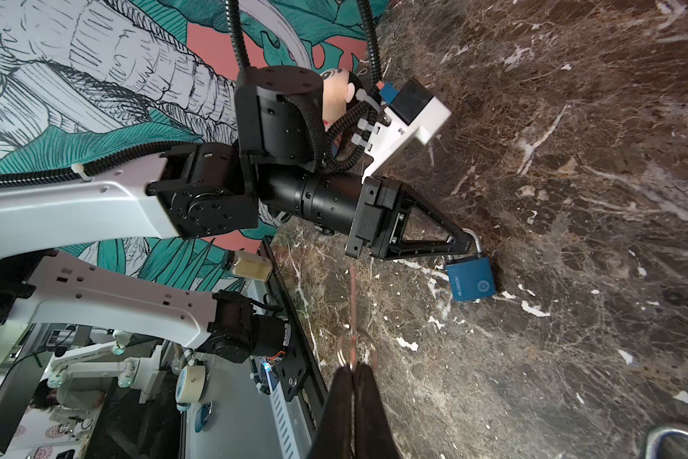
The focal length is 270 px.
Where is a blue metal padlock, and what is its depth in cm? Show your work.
Position in the image: (471, 279)
Endpoints: (446, 269), (489, 261)
Size in the image = sqrt((489 - 446)^2 + (269 - 261)^2) = 44 px
True size: about 3.9 cm
Distance = focal length * true size / size in the image = 270 * 3.9 / 44 = 23.9 cm
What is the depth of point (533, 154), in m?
0.268
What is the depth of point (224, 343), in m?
0.400
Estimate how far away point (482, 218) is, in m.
0.288
